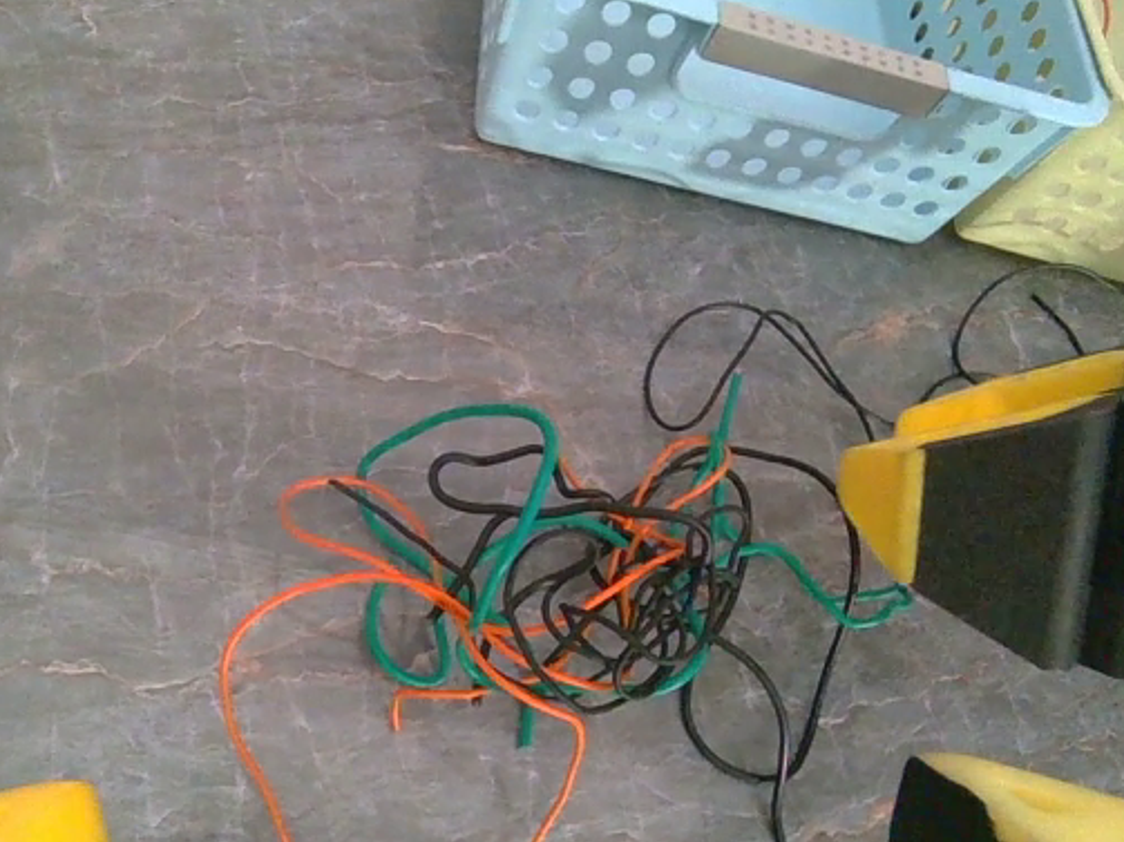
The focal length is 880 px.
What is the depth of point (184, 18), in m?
0.317
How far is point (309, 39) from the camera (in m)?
0.328
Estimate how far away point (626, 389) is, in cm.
30.0
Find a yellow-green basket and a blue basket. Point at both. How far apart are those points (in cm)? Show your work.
Yellow-green basket: at (1113, 206), depth ≈ 33.7 cm
Blue basket: at (845, 83), depth ≈ 27.1 cm
Offset in the image plane ≈ 13.2 cm
Depth offset = 33.7 - 27.1 = 6.6 cm
Total distance = √(offset in the image plane² + depth offset²) = √(13.2² + 6.6²) = 14.8 cm
